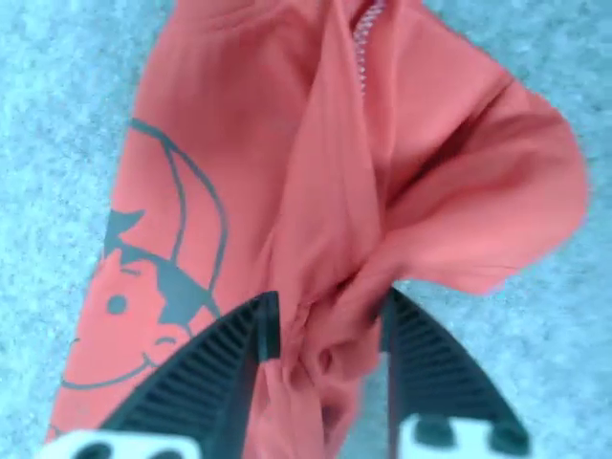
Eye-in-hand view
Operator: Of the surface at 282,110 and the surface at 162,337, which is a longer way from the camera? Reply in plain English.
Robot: Comparing the surface at 282,110 with the surface at 162,337, the object at greater depth is the surface at 162,337.
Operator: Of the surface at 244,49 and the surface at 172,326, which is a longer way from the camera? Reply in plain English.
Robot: Comparing the surface at 244,49 with the surface at 172,326, the object at greater depth is the surface at 172,326.
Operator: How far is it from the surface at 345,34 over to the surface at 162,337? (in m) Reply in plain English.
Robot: The distance from the surface at 345,34 to the surface at 162,337 is 0.155 m.
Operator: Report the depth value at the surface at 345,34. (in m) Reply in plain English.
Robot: From where the picture was taken, the surface at 345,34 is about 0.154 m away.
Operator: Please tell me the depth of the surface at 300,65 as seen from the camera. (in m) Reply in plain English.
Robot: Relative to the camera, the surface at 300,65 sits at a depth of 0.165 m.
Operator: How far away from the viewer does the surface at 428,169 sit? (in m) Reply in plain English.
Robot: Relative to the camera, the surface at 428,169 sits at a depth of 0.159 m.
